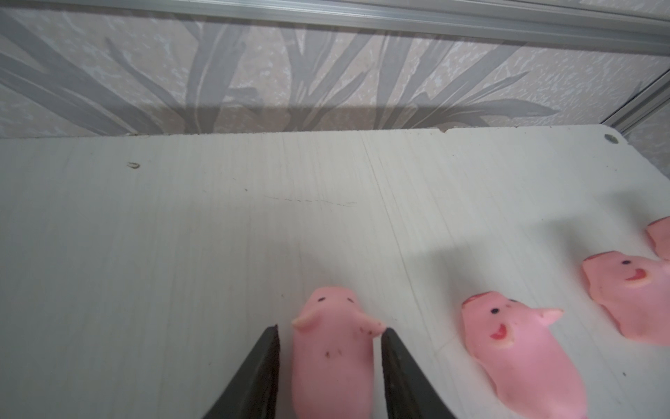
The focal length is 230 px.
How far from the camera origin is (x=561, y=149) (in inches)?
7.93

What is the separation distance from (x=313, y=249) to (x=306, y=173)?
48mm

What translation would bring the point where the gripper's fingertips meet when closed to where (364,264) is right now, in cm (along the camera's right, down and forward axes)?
(1.7, -2.3, 3.0)

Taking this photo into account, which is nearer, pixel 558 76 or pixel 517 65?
pixel 517 65

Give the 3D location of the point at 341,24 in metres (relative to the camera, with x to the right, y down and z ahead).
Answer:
(0.008, -0.168, 0.230)

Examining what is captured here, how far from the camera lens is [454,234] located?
14.2 cm

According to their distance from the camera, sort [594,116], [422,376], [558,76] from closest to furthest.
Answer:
[422,376] → [558,76] → [594,116]

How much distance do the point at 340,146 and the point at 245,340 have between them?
121 millimetres

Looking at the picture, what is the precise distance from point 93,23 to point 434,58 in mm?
367

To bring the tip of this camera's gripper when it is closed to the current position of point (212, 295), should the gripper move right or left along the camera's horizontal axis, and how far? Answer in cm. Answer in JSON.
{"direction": "left", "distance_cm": 5.4}

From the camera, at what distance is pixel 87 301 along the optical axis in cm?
9.8

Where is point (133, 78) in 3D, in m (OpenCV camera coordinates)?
(-0.220, -0.134, 0.257)

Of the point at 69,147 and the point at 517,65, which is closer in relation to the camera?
the point at 69,147

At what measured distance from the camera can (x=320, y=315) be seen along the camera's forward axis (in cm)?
8.5

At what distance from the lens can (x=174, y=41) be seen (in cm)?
23.9

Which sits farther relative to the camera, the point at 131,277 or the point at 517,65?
the point at 517,65

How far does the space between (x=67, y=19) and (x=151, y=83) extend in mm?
69

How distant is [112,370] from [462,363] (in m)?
0.144

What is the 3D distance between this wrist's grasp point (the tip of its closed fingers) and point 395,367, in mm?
29

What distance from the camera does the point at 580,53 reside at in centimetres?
35.1

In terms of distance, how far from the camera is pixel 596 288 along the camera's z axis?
0.130 meters

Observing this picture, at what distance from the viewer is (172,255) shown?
112 mm

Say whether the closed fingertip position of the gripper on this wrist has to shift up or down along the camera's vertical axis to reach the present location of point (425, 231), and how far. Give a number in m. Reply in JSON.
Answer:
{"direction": "up", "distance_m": 0.038}

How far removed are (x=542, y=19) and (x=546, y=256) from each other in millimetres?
277

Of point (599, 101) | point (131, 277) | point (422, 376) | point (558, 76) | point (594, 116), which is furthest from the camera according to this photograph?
point (594, 116)

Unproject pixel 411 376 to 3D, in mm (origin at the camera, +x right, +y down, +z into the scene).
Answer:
(22, 45, 68)

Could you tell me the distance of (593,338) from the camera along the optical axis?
4.83 inches
